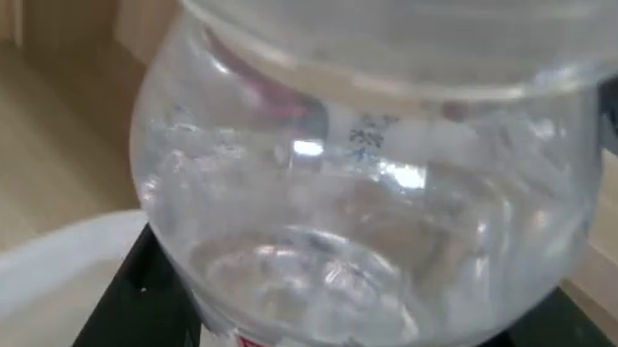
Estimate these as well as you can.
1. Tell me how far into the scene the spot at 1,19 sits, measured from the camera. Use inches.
16.0 in
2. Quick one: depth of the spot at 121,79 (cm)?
50.1 cm
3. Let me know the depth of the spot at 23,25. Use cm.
42.6 cm
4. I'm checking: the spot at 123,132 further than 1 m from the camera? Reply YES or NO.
NO
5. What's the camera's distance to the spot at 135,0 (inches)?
17.9 in
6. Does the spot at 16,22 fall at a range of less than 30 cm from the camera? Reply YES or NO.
NO
